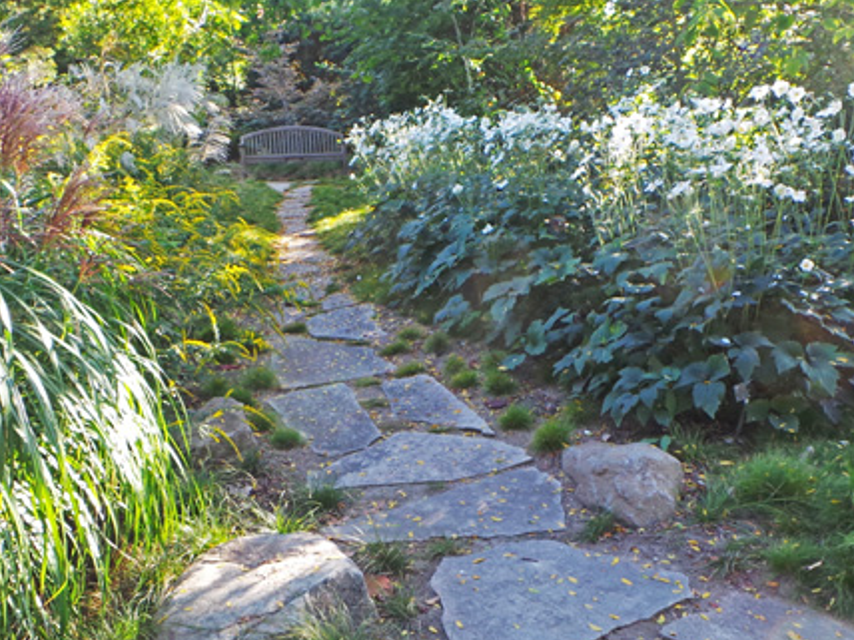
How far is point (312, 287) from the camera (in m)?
5.74
